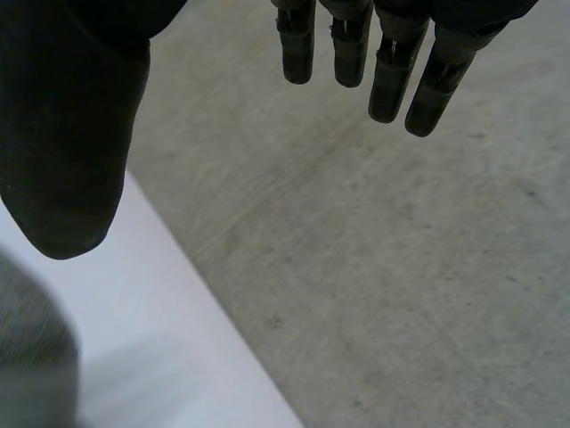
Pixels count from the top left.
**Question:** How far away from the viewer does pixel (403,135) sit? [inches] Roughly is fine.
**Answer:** I'd say 26 inches.

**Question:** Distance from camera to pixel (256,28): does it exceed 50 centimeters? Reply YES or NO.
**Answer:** YES

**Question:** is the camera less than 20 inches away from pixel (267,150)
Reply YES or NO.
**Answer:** NO

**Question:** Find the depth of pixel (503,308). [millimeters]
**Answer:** I'd say 575 millimeters.

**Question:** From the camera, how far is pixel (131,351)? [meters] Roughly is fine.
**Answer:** Depth: 0.43 meters.

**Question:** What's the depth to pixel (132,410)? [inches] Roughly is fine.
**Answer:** Close to 15 inches.

